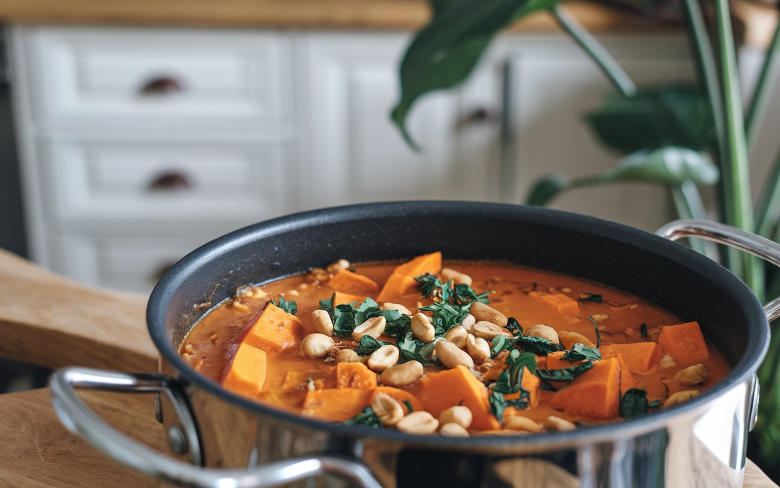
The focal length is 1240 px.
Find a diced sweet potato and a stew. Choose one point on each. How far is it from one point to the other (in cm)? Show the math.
Diced sweet potato: at (457, 394), depth ≈ 50.1 cm
Stew: at (453, 350), depth ≈ 53.3 cm
Offset in the image plane ≈ 1.5 cm
Depth offset = 53.3 - 50.1 = 3.2 cm
Distance = sqrt(offset in the image plane^2 + depth offset^2) = sqrt(1.5^2 + 3.2^2) = 3.5 cm
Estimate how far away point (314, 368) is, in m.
0.55
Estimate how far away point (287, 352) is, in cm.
57.0
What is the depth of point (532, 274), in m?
0.65
